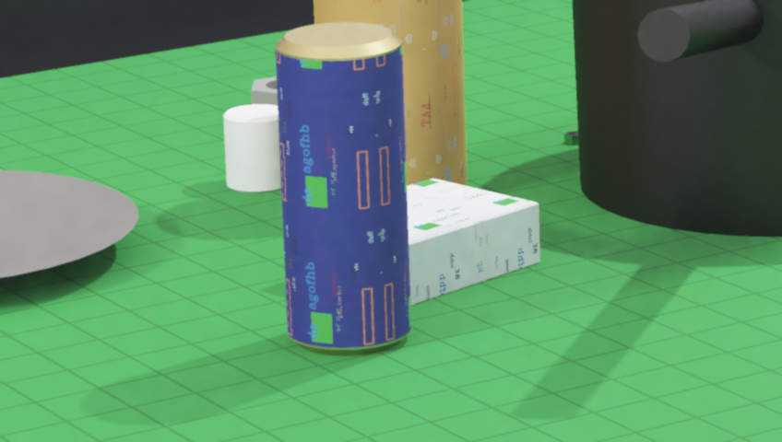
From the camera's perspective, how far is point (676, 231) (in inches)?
64.53

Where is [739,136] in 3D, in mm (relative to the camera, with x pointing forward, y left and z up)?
(1614, -160, 39)

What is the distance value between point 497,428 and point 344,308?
11.3cm

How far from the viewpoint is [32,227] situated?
5.463 feet

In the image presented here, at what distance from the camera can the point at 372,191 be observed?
4.776ft

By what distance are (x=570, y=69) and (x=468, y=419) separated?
1.918 feet

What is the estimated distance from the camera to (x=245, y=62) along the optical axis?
6.543 feet

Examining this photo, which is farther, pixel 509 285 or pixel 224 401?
pixel 509 285

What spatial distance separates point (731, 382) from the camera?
1428 mm

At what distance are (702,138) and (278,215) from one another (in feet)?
0.697

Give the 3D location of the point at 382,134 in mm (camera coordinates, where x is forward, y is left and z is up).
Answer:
(1452, 4, 36)

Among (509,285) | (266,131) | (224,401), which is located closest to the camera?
(224,401)

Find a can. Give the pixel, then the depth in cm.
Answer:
(344, 188), 145.2 cm

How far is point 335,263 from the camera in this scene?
1.462 m

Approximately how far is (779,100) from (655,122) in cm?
6.3

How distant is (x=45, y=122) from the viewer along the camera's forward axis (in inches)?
73.82

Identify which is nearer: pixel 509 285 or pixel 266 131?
pixel 509 285

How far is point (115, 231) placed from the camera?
1.614 m
